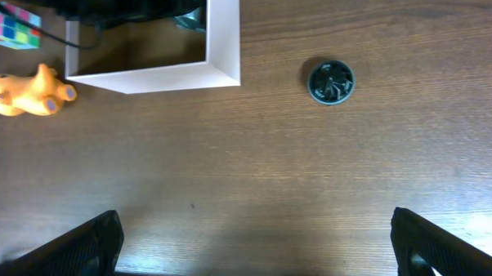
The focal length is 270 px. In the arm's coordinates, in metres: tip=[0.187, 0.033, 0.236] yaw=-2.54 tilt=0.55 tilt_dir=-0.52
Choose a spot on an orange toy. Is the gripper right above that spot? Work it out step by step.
Orange toy: at (36, 95)
Where the gripper would land: (301, 169)
Gap right in the picture ≈ -0.382 m
Gap up in the picture ≈ 0.102 m
Picture right, in the arm's axes = (cos(yaw), sin(yaw)) = (cos(-2.54), sin(-2.54)) = (-0.824, -0.566)
Picture up, in the arm's axes = (-sin(yaw), cos(yaw)) = (0.566, -0.824)
Move = gap right × picture right + gap up × picture up = -0.382 × (-0.824, -0.566) + 0.102 × (0.566, -0.824) = (0.372, 0.132) m
Target = tip + move = (0.187, 0.033) + (0.372, 0.132) = (0.559, 0.165) m
Distance to move = √(0.372² + 0.132²) = 0.395 m
Lined up (within 0.02 m)? 0.395 ≥ 0.02, so no
